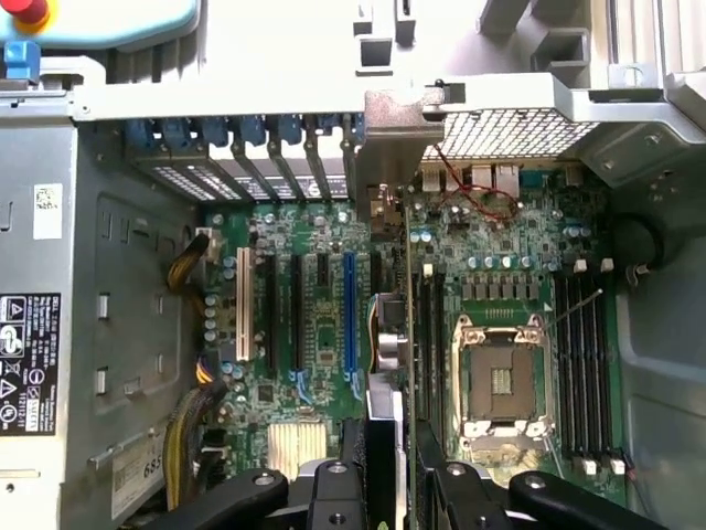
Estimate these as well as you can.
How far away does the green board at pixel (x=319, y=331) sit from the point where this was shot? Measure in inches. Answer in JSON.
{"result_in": 13.5}
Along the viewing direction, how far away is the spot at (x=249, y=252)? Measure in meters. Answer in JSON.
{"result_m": 0.337}
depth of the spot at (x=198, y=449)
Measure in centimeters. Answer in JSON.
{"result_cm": 32.6}
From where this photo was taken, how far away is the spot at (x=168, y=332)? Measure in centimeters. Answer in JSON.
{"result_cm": 29.9}
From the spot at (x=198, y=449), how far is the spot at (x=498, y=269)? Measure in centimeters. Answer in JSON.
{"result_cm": 26.9}
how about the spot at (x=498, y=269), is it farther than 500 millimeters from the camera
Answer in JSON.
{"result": false}
